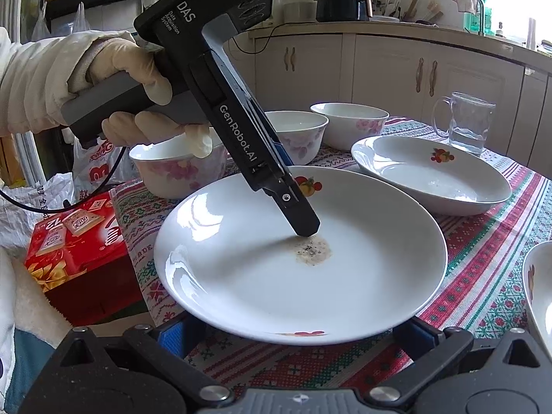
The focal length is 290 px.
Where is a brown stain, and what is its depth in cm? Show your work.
Location: (313, 250)
Opposite edges: (295, 253), (329, 247)
Span in pixels = √((329 − 295)² + (253 − 247)²) = 35 px
Physical span ≈ 2.2 cm
Distance = focal length × physical span / span in pixels = 290 × 2.2 / 35 = 18.2 cm
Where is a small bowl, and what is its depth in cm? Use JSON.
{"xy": [171, 172], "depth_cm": 22.9}
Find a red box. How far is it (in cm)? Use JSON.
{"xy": [76, 250], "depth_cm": 39.2}
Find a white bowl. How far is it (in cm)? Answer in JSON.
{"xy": [352, 122], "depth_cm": 33.0}
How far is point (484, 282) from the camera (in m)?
0.179
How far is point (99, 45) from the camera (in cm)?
14.4
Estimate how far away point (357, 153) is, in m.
0.300
